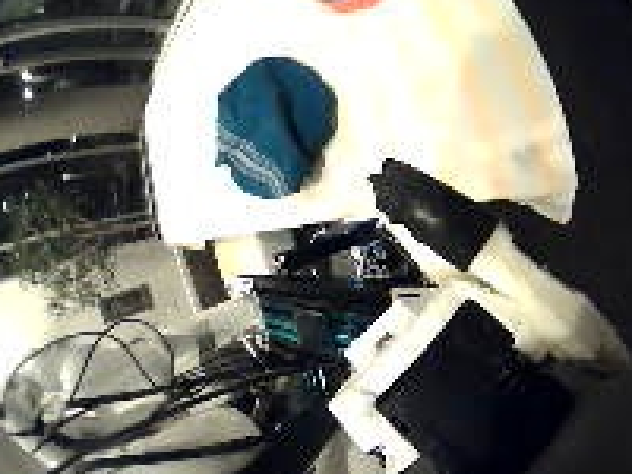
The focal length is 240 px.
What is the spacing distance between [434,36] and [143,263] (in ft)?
11.833

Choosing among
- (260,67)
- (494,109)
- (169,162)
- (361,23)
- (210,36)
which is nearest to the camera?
(494,109)

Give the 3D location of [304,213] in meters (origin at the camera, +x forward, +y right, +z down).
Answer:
(0.479, -0.021, -0.047)

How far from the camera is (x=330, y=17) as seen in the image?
0.331 meters

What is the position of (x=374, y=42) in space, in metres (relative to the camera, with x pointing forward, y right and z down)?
(0.303, 0.094, -0.296)

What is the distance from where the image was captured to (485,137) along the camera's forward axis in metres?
0.250

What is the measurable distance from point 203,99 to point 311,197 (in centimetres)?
53.5

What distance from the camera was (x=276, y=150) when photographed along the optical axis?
378mm

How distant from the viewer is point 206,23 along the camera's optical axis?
22.40 inches

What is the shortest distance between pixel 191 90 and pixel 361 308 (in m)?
0.877

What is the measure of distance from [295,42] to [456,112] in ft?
1.098

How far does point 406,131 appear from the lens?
316 millimetres

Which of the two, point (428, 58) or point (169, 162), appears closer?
point (428, 58)

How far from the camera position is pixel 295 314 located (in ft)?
1.545

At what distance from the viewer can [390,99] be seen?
31.7 cm

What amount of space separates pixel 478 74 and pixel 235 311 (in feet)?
2.049

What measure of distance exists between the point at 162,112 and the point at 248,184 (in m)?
0.855

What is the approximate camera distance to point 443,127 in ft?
0.921

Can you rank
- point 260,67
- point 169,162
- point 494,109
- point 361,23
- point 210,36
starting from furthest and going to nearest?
1. point 169,162
2. point 210,36
3. point 260,67
4. point 361,23
5. point 494,109

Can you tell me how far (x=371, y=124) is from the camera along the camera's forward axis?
348 mm

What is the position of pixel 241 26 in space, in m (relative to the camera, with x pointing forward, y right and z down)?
(0.470, -0.177, -0.536)

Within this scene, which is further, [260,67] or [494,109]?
[260,67]

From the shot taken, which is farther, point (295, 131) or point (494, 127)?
point (295, 131)
